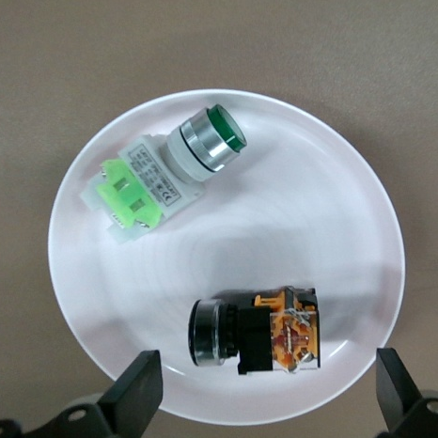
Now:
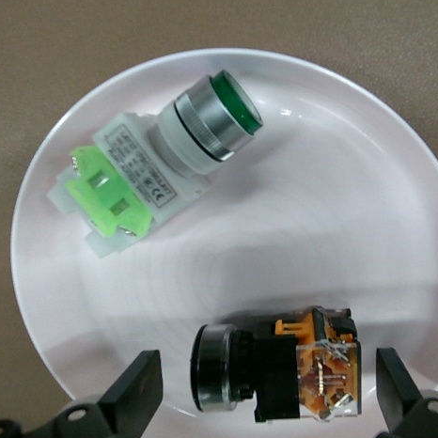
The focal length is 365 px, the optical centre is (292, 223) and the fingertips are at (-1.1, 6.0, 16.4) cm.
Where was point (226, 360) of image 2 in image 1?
[216, 326]
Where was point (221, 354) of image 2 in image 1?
[212, 322]
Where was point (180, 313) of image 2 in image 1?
[179, 290]
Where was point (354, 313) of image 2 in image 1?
[318, 291]
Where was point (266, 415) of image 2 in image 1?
[247, 369]
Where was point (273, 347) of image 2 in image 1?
[253, 315]
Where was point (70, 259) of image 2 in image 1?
[94, 246]
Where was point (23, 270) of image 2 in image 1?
[57, 255]
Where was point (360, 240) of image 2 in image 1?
[322, 233]
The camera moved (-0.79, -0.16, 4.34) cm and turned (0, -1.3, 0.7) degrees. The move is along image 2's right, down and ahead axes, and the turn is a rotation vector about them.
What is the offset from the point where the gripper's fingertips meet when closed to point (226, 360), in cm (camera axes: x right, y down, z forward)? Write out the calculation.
In image 1: (216, 326)
Lens distortion: small
Corrected for the turn = (216, 326) rotated by (0, 1.3, -0.7) degrees = (226, 326)
Disparity in y = 326 - 360 = -34 px
Pixels from centre = 326 - 223 = 103 px
Depth = (focal length * move down - pixels from centre * move ahead) / disparity = (365 * (-0.16) - 103 * 4.34) / (-34) = (-58.4 - 447.02) / (-34) = -505.42 / (-34) = 14.9 cm
Right of the camera = (x - centre x) * depth / focal length = (226 - 292) * 14.9 / 365 = -2.7 cm
Down from the camera = (y - centre y) * depth / focal length = (360 - 223) * 14.9 / 365 = 5.6 cm
Offset = (right, down, depth) - fingertips = (-2.7, 5.6, 14.9) - (-1.1, 6.0, 16.4) = (-1.6, -0.4, -1.5) cm
Between the fingers? yes
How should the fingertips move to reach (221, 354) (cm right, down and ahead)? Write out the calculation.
In image 1: (212, 322)
Lens distortion: small
Corrected for the turn = (212, 322) rotated by (0, 1.3, -0.7) degrees = (222, 322)
Disparity in y = 322 - 354 = -32 px
Pixels from centre = 322 - 223 = 99 px
Depth = (focal length * move down - pixels from centre * move ahead) / disparity = (365 * (-0.16) - 99 * 4.34) / (-32) = (-58.4 - 429.66) / (-32) = -488.06 / (-32) = 15.3 cm
Right of the camera = (x - centre x) * depth / focal length = (221 - 292) * 15.3 / 365 = -3.0 cm
Down from the camera = (y - centre y) * depth / focal length = (354 - 223) * 15.3 / 365 = 5.5 cm
Offset = (right, down, depth) - fingertips = (-3.0, 5.5, 15.3) - (-1.1, 6.0, 16.4) = (-1.9, -0.5, -1.1) cm
Between the fingers? yes
